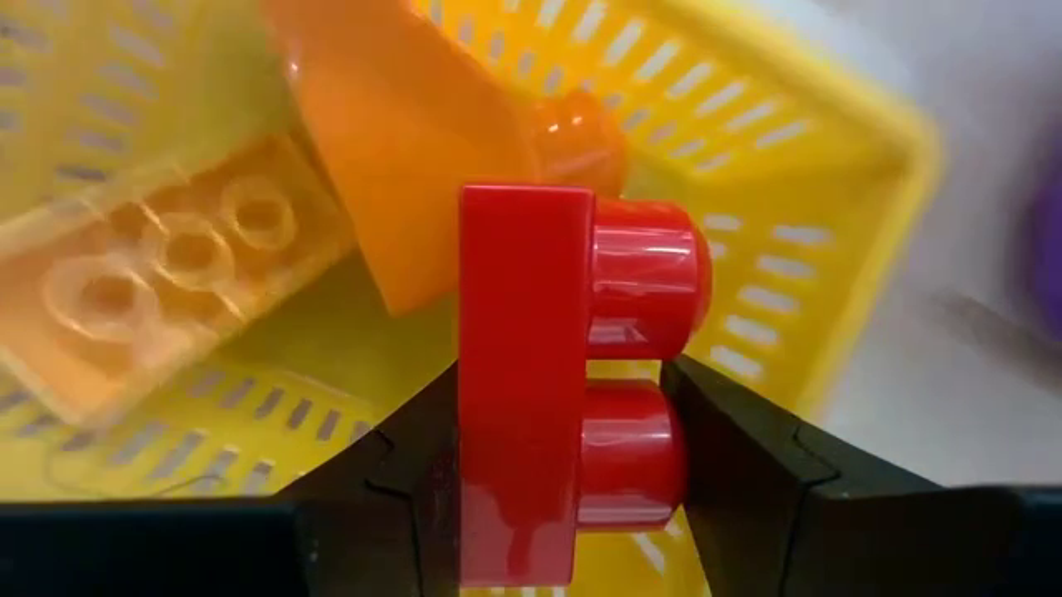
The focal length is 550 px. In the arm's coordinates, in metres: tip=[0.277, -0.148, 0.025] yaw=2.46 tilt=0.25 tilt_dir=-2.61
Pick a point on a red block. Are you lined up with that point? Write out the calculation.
Red block: at (565, 382)
Spot straight below the gripper: (580, 387)
Gap right in the picture ~ -0.008 m
Gap up in the picture ~ 0.009 m
Picture right, in the arm's axes = (cos(yaw), sin(yaw)) = (cos(2.46), sin(2.46)) = (-0.777, 0.630)
Picture up, in the arm's axes = (-sin(yaw), cos(yaw)) = (-0.630, -0.777)
Move = gap right * picture right + gap up * picture up = -0.008 * (-0.777, 0.630) + 0.009 * (-0.630, -0.777) = (0.001, -0.012) m
Target = tip + move = (0.277, -0.148) + (0.001, -0.012) = (0.278, -0.160) m
Distance to move = sqrt(0.001**2 + (-0.012)**2) = 0.012 m
Lined up (within 0.02 m)? 0.012 < 0.02, so yes
